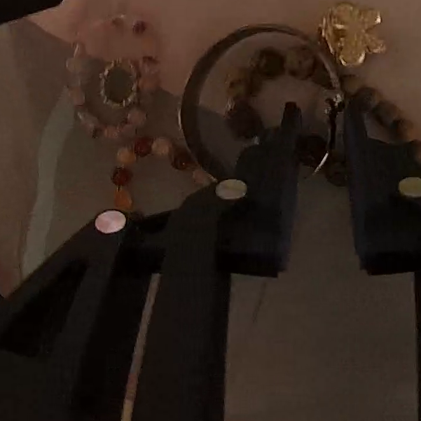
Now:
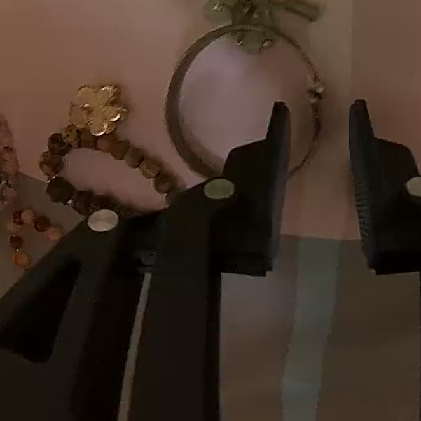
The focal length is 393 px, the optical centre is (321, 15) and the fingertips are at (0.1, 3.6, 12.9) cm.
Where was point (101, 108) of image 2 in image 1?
[363, 33]
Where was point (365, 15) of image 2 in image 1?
out of view
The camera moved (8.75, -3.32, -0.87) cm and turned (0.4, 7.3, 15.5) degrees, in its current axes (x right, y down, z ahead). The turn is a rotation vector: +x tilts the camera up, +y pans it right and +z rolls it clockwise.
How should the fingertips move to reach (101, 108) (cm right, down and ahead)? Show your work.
Match in image 1: (363, 33)
Lens distortion: too large to triangulate
Depth ≈ 14.1 cm
Right of the camera ≈ -9.1 cm
Down from the camera ≈ 3.9 cm
Offset = (right, down, depth) - fingertips = (-9.1, 3.9, 14.1) - (0.1, 3.6, 12.9) = (-9.2, 0.3, 1.2) cm
Between the fingers? no
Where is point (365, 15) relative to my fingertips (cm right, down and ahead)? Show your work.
Match in image 1: out of view, so can't triangulate
Depth ≈ 14.0 cm
Right of the camera = (x - centre x) * depth / focal length = (365 - 321) * 14.0 / 393 = 1.6 cm
Down from the camera = (y - centre y) * depth / focal length = (15 - 15) * 14.0 / 393 = 0.0 cm
Offset = (right, down, depth) - fingertips = (1.6, 0.0, 14.0) - (0.1, 3.6, 12.9) = (1.5, -3.6, 1.1) cm
Between the fingers? no
